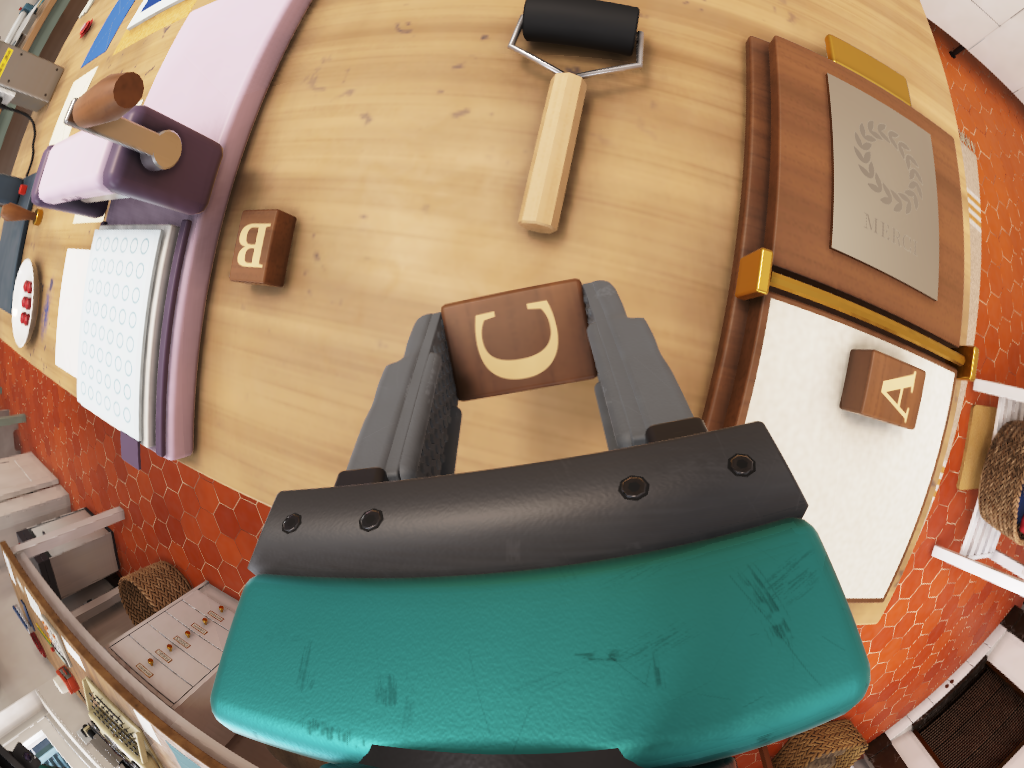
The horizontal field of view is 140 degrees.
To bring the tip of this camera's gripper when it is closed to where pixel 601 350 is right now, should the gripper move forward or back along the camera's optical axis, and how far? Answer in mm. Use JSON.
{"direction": "back", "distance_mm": 45}

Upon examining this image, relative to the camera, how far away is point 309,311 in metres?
0.251

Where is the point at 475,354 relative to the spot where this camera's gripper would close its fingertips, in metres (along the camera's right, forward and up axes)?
(-0.015, -0.009, -0.010)

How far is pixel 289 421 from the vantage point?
260 millimetres

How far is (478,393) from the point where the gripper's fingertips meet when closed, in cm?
2.8

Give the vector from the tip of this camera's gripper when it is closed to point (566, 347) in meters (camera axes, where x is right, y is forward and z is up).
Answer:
(0.016, -0.013, -0.007)

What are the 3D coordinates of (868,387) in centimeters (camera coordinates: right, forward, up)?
(18.5, 16.3, -0.2)

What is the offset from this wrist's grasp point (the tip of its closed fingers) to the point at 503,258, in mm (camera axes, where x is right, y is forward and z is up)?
(-7, 81, 52)

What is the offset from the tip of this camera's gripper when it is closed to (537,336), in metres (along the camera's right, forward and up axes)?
(0.006, -0.012, -0.004)

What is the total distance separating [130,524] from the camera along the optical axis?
1427 millimetres

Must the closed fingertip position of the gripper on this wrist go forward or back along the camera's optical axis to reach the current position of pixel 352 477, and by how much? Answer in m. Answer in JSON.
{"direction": "back", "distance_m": 0.065}

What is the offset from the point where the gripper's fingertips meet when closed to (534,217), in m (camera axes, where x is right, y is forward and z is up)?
(0.009, 0.056, 0.067)

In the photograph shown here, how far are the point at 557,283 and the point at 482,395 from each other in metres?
0.046

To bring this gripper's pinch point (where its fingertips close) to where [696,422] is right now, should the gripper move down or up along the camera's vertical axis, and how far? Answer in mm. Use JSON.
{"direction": "down", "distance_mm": 27}

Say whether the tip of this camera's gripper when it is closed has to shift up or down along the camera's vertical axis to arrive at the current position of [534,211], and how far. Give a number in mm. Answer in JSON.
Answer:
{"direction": "up", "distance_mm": 71}

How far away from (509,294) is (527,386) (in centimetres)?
3.2

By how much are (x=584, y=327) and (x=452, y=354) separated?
0.046 metres

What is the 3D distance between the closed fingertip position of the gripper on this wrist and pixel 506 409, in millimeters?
95

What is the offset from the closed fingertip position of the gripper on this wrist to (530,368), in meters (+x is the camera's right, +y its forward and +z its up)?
(0.004, -0.011, -0.015)

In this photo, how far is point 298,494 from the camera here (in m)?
0.074
